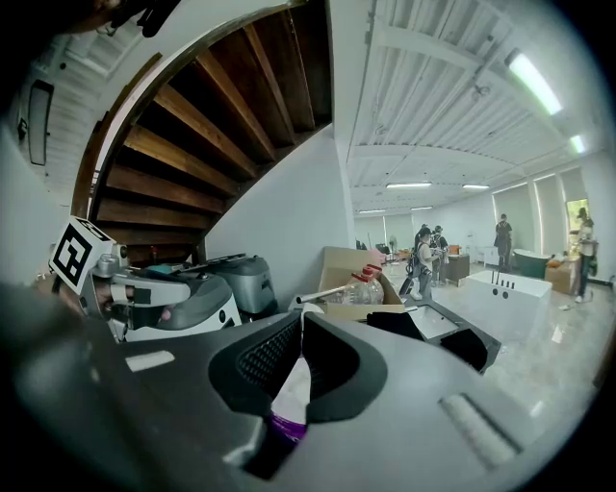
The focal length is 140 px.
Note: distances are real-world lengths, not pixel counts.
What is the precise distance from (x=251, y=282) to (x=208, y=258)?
102.5cm

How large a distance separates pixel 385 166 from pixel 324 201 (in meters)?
2.136

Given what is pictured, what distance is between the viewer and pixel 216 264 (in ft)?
3.199

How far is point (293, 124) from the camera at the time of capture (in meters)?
1.233

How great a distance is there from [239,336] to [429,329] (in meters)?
1.168

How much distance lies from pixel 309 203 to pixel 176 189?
121.9 centimetres

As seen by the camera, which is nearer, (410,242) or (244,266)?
(244,266)

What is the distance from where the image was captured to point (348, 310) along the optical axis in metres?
0.699

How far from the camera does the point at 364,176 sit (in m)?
3.063

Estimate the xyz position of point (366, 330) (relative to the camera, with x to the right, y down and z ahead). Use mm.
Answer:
(36, 53, 76)

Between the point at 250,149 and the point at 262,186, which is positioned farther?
the point at 262,186

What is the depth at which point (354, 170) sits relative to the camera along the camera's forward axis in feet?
9.107

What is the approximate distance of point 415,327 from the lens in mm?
389

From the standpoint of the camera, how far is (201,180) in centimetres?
98.6

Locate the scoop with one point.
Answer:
[294, 381]

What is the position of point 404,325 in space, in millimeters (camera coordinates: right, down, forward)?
(354, 300, 418)

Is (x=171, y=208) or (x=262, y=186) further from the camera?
(x=262, y=186)

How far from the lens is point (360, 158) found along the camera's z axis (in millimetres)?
2001
